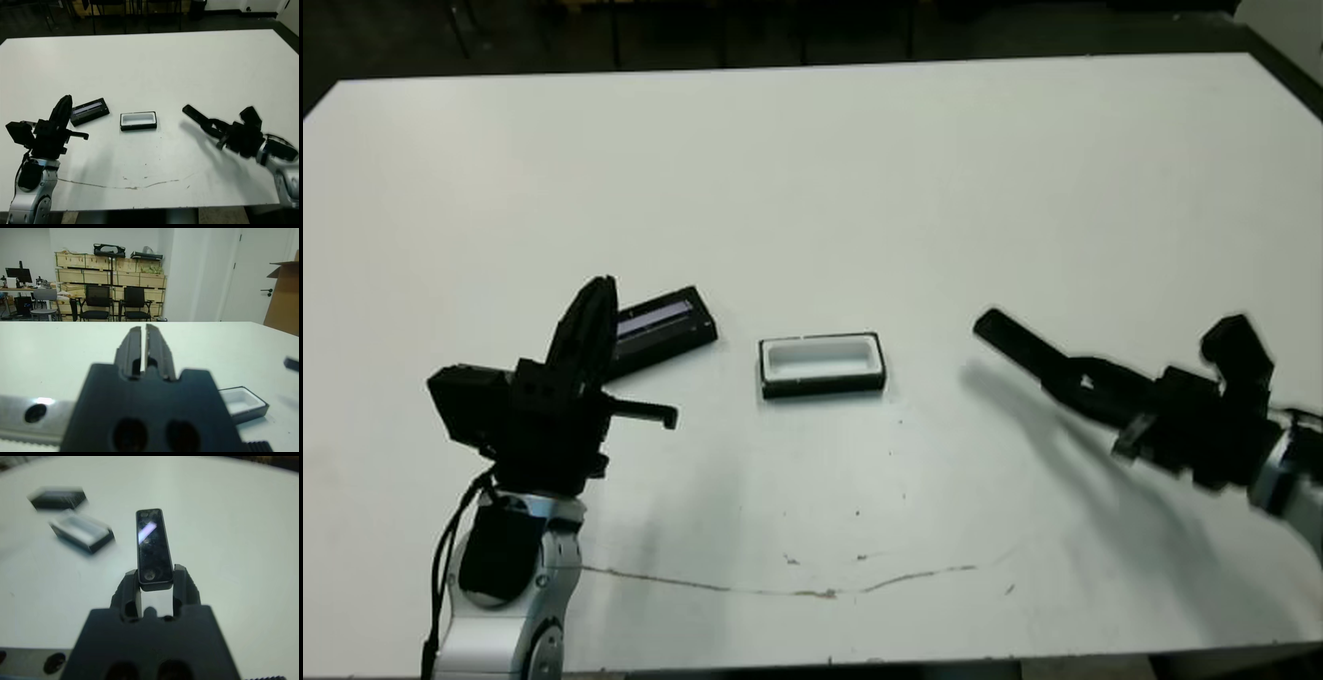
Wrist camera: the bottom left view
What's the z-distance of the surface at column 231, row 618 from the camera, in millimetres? 150 millimetres
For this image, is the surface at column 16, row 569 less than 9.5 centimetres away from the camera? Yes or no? no
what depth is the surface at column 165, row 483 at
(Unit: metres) 0.37 metres
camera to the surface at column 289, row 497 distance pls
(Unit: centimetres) 30 centimetres
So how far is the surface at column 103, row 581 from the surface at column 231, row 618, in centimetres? 16 centimetres
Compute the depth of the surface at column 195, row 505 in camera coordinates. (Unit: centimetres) 29 centimetres
